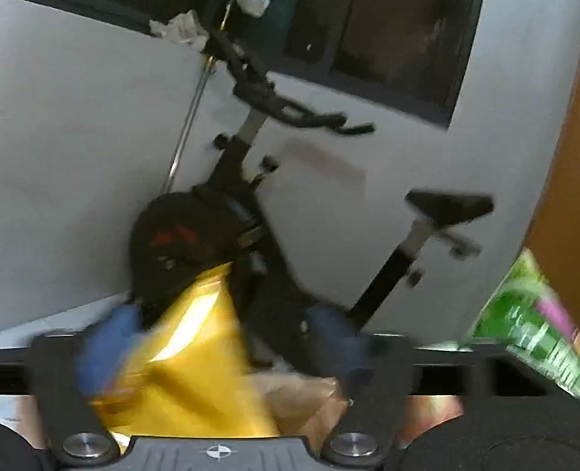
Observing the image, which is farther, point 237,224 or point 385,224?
point 385,224

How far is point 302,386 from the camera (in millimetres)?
326

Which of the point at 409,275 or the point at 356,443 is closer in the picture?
the point at 356,443

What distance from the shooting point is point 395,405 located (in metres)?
0.07

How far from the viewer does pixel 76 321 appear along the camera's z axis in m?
1.43

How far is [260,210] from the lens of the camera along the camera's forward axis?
1343 millimetres

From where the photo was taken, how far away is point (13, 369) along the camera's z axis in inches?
3.24

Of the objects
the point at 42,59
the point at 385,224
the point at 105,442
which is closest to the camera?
the point at 105,442

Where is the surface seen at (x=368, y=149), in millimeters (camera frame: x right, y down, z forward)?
(257, -274, 1443)

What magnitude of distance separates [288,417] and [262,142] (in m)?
1.34

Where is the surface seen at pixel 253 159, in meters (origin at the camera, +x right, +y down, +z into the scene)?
(-0.109, -0.229, 1.372)

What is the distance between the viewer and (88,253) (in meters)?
1.42

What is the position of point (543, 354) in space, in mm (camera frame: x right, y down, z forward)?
(132, 62, 203)

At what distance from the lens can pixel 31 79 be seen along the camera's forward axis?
969 millimetres

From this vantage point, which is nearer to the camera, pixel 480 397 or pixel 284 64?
pixel 480 397

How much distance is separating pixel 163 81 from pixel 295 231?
68.5 cm

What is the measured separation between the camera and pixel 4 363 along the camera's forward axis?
8.0 centimetres

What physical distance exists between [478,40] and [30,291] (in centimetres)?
160.8

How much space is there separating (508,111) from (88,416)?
56.92 inches

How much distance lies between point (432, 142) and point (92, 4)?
1.12 meters

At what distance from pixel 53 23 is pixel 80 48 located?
0.12m

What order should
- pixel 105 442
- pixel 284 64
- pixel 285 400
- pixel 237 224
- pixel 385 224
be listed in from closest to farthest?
pixel 105 442 → pixel 285 400 → pixel 237 224 → pixel 385 224 → pixel 284 64

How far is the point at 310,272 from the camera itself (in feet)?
5.09
